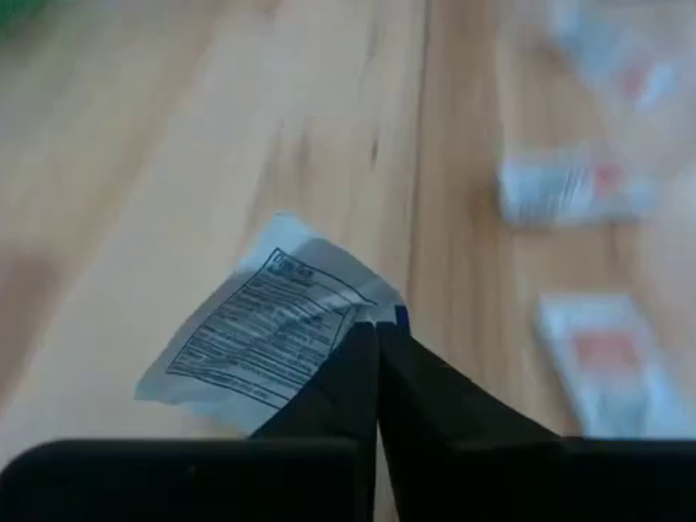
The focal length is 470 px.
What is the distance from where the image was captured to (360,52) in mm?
219

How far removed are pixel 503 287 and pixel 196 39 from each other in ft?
0.579

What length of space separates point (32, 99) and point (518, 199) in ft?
0.625

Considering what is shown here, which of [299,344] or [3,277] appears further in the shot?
[3,277]

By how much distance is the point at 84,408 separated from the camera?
0.114 meters

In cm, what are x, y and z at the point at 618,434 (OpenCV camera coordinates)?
(6.8, 4.4, 12.0)

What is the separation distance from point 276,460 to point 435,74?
0.682 ft

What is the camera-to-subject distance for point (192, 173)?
0.540ft

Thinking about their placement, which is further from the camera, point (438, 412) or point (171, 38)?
point (171, 38)

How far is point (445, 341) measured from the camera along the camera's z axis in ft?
0.436

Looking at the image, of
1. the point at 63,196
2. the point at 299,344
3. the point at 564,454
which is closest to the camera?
the point at 564,454

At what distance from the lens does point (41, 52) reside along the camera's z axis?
0.201m

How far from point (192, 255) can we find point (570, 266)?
12.0 centimetres

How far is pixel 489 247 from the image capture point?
0.155 meters

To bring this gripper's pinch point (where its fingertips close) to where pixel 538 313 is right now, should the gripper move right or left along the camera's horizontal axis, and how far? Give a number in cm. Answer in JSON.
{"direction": "right", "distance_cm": 5.0}

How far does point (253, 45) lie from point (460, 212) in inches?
5.04

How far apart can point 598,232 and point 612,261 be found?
0.012 m

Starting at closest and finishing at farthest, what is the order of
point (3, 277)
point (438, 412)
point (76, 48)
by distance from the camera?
1. point (438, 412)
2. point (3, 277)
3. point (76, 48)

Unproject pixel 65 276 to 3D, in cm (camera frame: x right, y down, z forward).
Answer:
(-8.4, 0.5, 13.6)

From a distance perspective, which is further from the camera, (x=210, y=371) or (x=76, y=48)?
(x=76, y=48)

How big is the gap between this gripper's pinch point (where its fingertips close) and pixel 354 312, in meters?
0.010

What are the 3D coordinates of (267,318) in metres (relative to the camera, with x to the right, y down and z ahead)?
(-0.020, 0.014, 0.114)

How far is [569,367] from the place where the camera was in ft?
0.427

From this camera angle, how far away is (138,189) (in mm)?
158

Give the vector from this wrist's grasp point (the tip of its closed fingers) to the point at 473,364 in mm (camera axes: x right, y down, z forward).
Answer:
(28, 8, 20)

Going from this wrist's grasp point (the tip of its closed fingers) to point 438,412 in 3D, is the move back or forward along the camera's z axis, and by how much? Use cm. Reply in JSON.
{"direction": "back", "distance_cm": 4.4}

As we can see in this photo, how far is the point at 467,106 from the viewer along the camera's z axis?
200 mm
